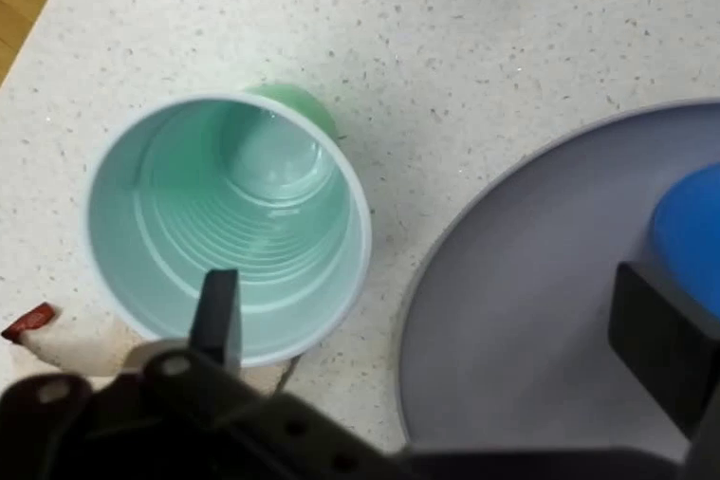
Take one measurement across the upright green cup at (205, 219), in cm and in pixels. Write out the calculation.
True span: about 9.0 cm
Opposite edges: (92, 182), (364, 272)
Span in the image = sqrt((364 - 92)^2 + (272 - 182)^2) = 287 px
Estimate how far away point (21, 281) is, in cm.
36.7
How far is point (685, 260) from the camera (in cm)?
27.0
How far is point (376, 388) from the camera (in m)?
0.366
